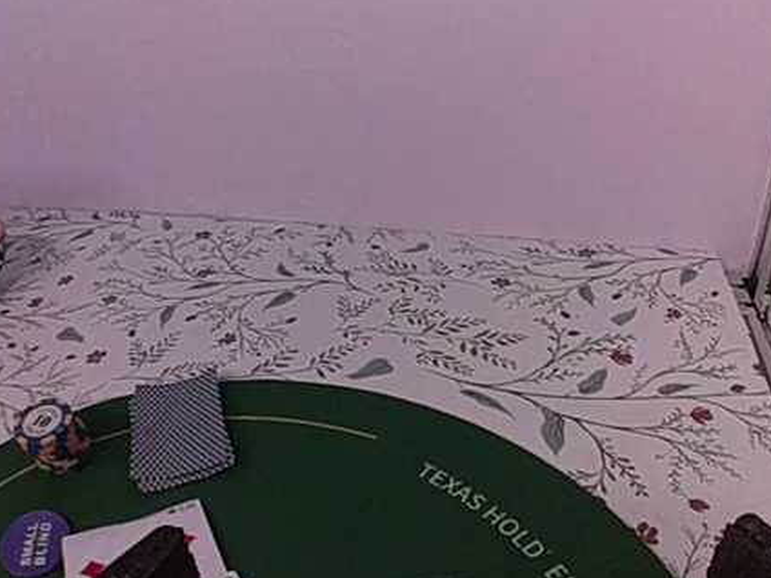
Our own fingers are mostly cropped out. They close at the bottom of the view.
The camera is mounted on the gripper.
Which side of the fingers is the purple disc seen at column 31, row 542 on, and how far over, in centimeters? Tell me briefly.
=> From here, 23 cm left.
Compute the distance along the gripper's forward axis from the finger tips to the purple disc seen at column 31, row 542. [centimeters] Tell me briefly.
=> 11 cm ahead.
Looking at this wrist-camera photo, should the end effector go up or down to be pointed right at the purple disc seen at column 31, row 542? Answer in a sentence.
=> Head down to aim at the purple disc seen at column 31, row 542.
